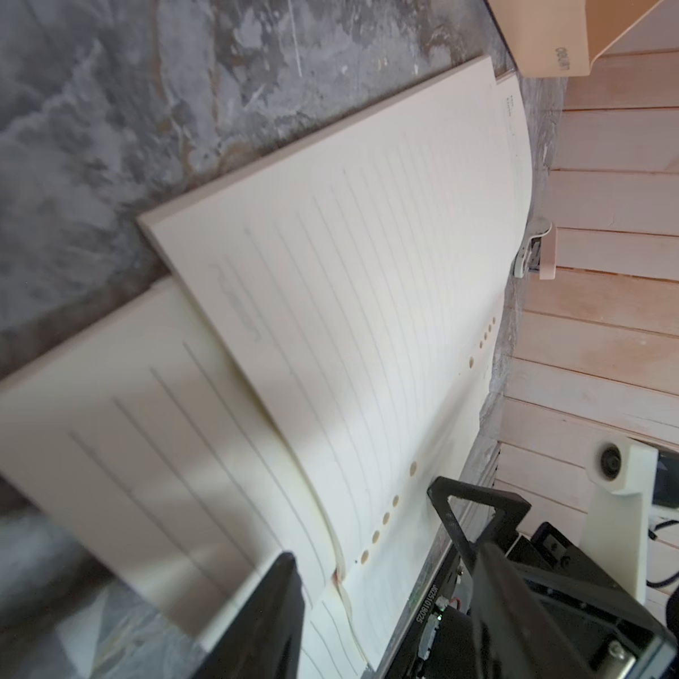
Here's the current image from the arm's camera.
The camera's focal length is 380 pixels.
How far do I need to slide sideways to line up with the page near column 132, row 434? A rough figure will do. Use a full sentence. The left/right displacement of the page near column 132, row 434 relative to the tool tip is 5 centimeters to the left.
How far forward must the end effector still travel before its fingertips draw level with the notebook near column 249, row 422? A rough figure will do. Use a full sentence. For the fingertips to be even with the notebook near column 249, row 422, the arm must advance 2 centimeters.
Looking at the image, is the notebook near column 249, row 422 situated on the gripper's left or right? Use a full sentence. The side of the gripper that the notebook near column 249, row 422 is on is the left.
